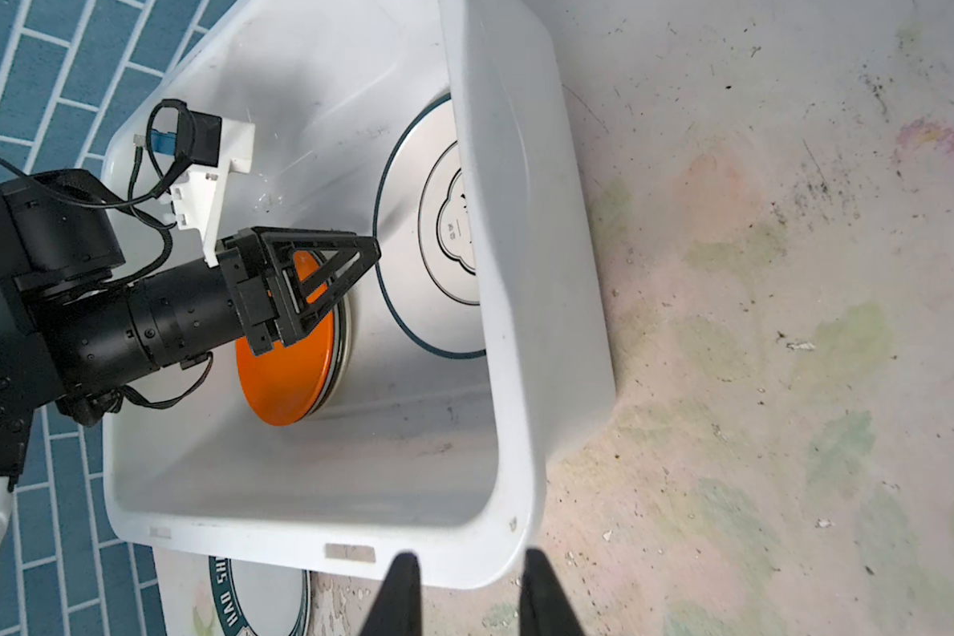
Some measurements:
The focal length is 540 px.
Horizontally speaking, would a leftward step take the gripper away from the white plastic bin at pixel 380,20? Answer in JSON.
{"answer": false}
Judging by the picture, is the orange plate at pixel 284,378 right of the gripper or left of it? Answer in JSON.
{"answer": "left"}
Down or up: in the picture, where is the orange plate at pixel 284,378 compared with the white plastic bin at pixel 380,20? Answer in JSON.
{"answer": "down"}
